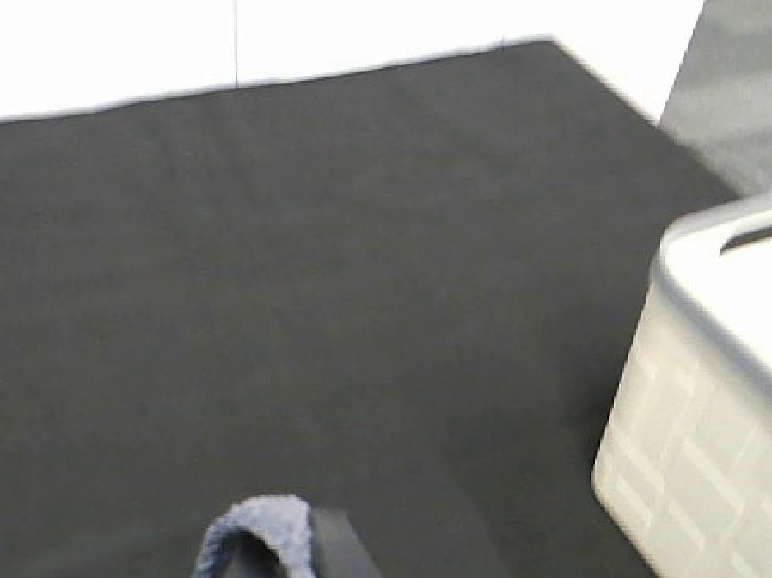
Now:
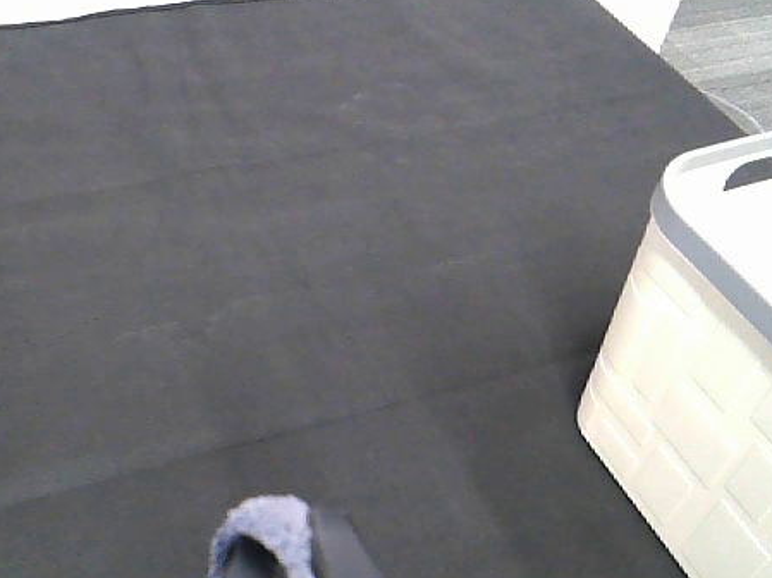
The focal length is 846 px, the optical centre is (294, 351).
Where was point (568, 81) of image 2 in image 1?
[571, 152]
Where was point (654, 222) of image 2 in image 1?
[654, 289]
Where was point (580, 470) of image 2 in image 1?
[597, 530]
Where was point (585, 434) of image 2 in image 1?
[599, 495]
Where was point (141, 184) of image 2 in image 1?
[169, 263]
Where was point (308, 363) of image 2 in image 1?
[331, 430]
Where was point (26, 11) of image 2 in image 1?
[58, 102]
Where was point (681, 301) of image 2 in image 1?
[682, 368]
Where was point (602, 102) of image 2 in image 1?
[605, 171]
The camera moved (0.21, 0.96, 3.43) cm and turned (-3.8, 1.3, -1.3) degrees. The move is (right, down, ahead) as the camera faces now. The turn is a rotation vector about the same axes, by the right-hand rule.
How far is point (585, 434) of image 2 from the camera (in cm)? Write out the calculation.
Match in image 1: (599, 495)
Lens distortion: small
Without the rotation = (599, 495) rotated by (3.8, -1.3, 1.3) degrees = (572, 443)
Disparity in x = 572 - 585 = -13 px
Pixels from centre = 572 - 294 = 278 px
Depth = (focal length * move right - pixels from centre * move ahead) / disparity = (846 * 0.21 - 278 * 3.43) / (-13) = (177.66 - 953.54) / (-13) = -775.88 / (-13) = 59.7 cm
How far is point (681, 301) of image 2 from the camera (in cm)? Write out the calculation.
Match in image 1: (682, 368)
Lens distortion: small
Without the rotation = (682, 368) rotated by (3.8, -1.3, 1.3) degrees = (659, 320)
Disparity in x = 659 - 681 = -22 px
Pixels from centre = 659 - 294 = 365 px
Depth = (focal length * move right - pixels from centre * move ahead) / disparity = (846 * 0.21 - 365 * 3.43) / (-22) = (177.66 - 1251.95) / (-22) = -1074.29 / (-22) = 48.8 cm
